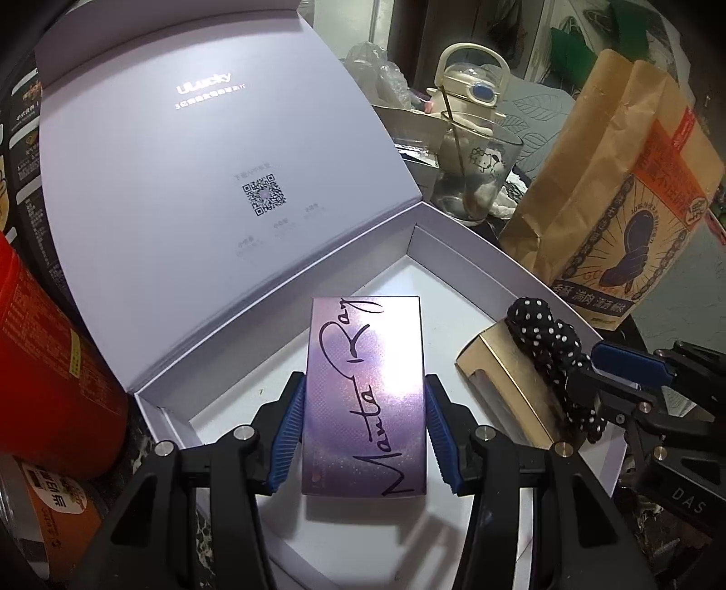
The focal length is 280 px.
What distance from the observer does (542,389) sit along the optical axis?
133 mm

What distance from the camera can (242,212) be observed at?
123 millimetres

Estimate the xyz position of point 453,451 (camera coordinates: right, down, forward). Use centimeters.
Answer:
(2.7, 4.2, 7.1)

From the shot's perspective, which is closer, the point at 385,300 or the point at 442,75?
the point at 385,300

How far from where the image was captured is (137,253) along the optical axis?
9.5 centimetres

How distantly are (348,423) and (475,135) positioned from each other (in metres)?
0.24

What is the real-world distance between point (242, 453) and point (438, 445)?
64 millimetres

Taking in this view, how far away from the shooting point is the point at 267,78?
125 mm

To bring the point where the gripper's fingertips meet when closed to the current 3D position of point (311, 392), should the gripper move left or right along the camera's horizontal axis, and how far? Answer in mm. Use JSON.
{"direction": "left", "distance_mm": 20}

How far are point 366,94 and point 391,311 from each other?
0.25m

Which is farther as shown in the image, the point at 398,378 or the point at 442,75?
the point at 442,75

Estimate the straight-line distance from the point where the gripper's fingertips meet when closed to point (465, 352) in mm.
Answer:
75

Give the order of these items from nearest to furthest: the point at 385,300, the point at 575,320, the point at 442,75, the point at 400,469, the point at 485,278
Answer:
the point at 400,469
the point at 385,300
the point at 575,320
the point at 485,278
the point at 442,75

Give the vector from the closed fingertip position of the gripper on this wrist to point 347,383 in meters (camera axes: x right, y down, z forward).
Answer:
(-0.006, -0.004, -0.020)

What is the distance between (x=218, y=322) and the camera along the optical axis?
4.63 inches

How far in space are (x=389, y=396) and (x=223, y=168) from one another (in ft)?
0.44

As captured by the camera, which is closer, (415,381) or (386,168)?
(415,381)

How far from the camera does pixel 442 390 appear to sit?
0.337 ft

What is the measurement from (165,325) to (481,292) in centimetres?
20.6

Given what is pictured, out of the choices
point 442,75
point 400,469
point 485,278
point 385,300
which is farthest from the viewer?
point 442,75

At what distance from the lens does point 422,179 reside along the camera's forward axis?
0.22m

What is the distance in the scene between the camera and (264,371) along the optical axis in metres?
0.16

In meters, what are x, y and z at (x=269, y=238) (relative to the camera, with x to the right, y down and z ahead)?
(-0.046, -0.035, 0.132)

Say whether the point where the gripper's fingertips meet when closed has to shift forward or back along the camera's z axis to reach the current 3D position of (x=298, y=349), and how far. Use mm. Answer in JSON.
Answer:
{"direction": "forward", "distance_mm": 44}

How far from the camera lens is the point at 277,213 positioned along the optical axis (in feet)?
0.44

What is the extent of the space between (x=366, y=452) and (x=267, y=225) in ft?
0.37

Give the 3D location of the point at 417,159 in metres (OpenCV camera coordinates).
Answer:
(0.048, -0.128, 0.213)
